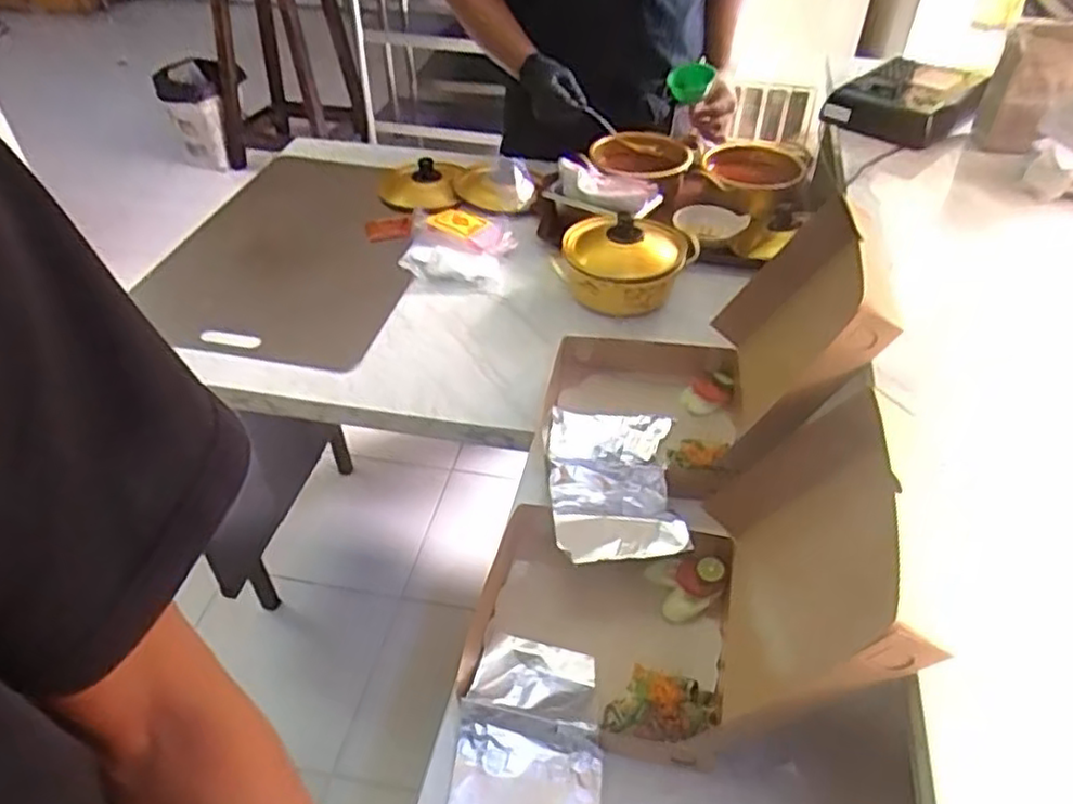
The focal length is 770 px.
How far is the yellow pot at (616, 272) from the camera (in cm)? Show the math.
Edge pixels: (553, 258), (695, 258)
Real size ≈ 20.7 cm
Apparent size = 695 - 553 = 142 px
Distance = focal length * real size / apparent size = 770 * 20.7 / 142 = 112.2 cm
